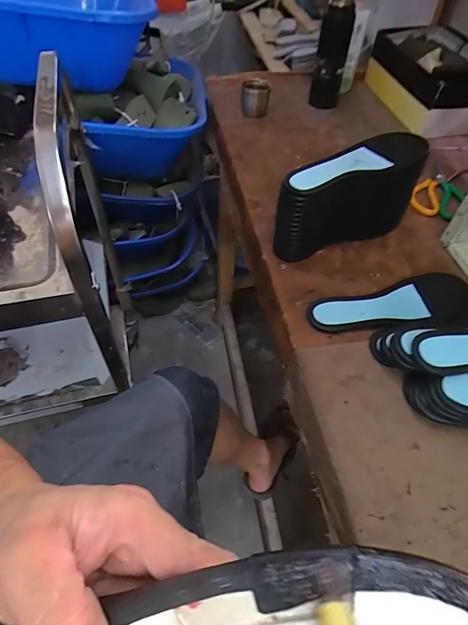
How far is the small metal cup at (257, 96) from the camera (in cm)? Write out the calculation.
Edge pixels: (256, 78), (256, 118)
Actual span ≈ 8.8 cm
Span in pixels = 118 - 78 = 40 px
Focal length ≈ 380 px
Distance from the camera = focal length * actual span / span in pixels = 380 * 8.8 / 40 = 83.6 cm
